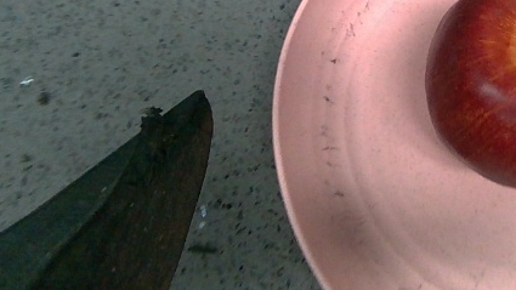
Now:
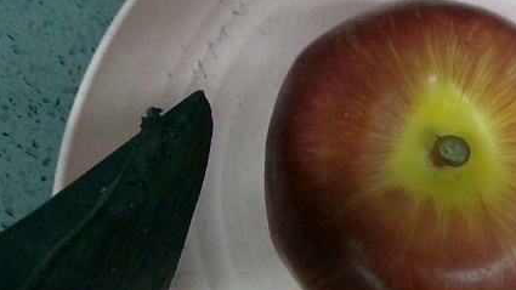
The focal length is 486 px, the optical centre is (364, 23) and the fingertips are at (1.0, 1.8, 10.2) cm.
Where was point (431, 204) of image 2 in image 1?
out of view
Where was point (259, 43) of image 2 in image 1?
[390, 17]
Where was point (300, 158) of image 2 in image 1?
[475, 45]
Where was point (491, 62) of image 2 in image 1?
out of view
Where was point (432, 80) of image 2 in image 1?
out of view
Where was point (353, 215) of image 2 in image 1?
[509, 74]
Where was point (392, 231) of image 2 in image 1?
out of view
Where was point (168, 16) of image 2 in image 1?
out of view
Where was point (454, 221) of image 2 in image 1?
out of view
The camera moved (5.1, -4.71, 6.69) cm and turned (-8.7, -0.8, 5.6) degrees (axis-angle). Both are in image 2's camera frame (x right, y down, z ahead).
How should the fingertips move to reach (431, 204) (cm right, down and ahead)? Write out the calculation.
Same point in image 1: out of view, so can't triangulate
Depth ≈ 9.0 cm
Right of the camera = (x - centre x) × depth / focal length = (431 - 364) × 9.0 / 486 = 1.2 cm
Down from the camera = (y - centre y) × depth / focal length = (204 - 23) × 9.0 / 486 = 3.4 cm
Offset = (right, down, depth) - fingertips = (1.2, 3.4, 9.0) - (1.0, 1.8, 10.2) = (0.2, 1.6, -1.2) cm
Between the fingers? yes
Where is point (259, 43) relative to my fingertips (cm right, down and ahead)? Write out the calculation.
Same point in image 1: (390, 17)
Lens distortion: small
Without the rotation = (390, 17) rotated by (8.7, 0.8, -5.6) degrees = (393, -60)
Shift in x = 393 - 259 = 134 px
Pixels from centre = 393 - 364 = 29 px
Depth = (focal length × move right - pixels from centre × move ahead) / shift = (486 × 5.1 - 29 × 6.69) / 134 = (2478.6 - 194.01) / 134 = 2284.59 / 134 = 17.0 cm
Right of the camera = (x - centre x) × depth / focal length = (259 - 364) × 17.0 / 486 = -3.7 cm
Down from the camera = (y - centre y) × depth / focal length = (43 - 23) × 17.0 / 486 = 0.7 cm
Offset = (right, down, depth) - fingertips = (-3.7, 0.7, 17.0) - (1.0, 1.8, 10.2) = (-4.7, -1.1, 6.8) cm
Between the fingers? no
